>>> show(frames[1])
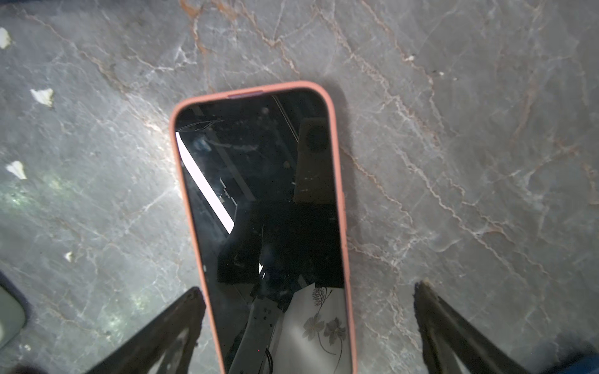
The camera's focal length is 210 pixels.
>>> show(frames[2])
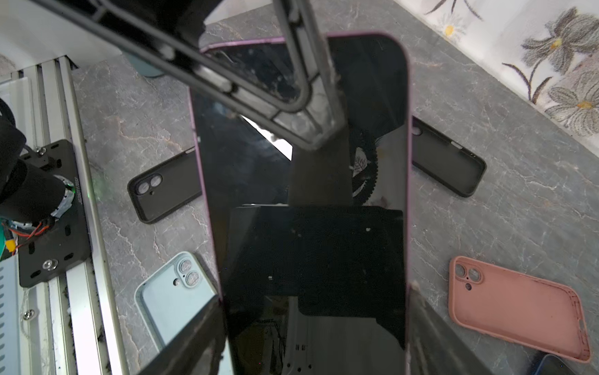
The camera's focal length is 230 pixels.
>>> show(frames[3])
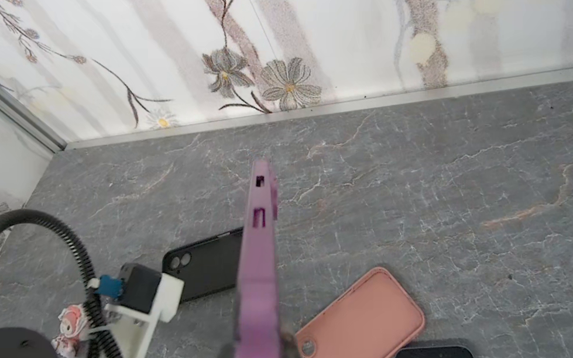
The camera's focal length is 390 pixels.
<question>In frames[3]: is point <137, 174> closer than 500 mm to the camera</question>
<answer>No</answer>
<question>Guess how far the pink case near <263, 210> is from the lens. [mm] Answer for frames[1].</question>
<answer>Estimated at 105 mm.</answer>
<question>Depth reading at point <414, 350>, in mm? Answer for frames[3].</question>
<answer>It's about 406 mm away.</answer>
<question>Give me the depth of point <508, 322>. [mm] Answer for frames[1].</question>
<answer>Roughly 116 mm.</answer>
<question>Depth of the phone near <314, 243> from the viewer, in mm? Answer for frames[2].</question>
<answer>Close to 87 mm.</answer>
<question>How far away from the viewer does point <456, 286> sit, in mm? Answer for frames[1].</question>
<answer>It's roughly 114 mm from the lens.</answer>
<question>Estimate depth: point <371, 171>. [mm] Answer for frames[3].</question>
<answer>Depth: 533 mm.</answer>
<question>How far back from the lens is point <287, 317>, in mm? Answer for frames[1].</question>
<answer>116 mm or so.</answer>
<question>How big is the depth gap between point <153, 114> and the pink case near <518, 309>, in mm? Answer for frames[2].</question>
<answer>I'd say 145 mm.</answer>
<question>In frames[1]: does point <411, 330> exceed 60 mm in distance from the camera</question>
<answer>Yes</answer>
